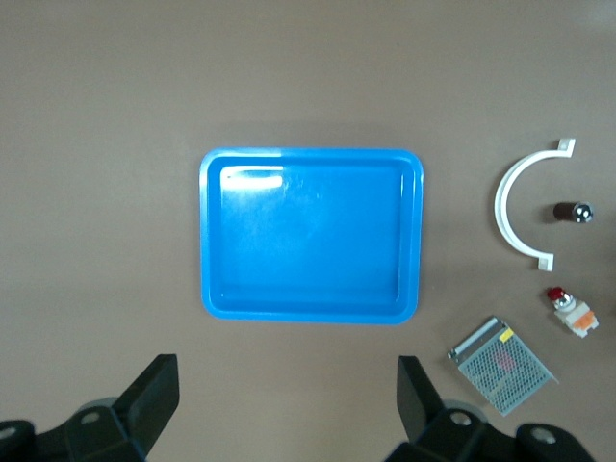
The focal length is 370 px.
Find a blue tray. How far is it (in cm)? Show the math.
Location: (311, 230)
Endpoints: (201, 230), (420, 237)
Size in pixels = sqrt((420 - 201)^2 + (237 - 230)^2) = 219 px
Actual size ≈ 33.0 cm
Depth = focal length * actual size / size in pixels = 370 * 33.0 / 219 = 55.8 cm
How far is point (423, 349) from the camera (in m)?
0.604
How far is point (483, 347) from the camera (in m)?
0.563
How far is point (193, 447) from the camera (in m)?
0.637
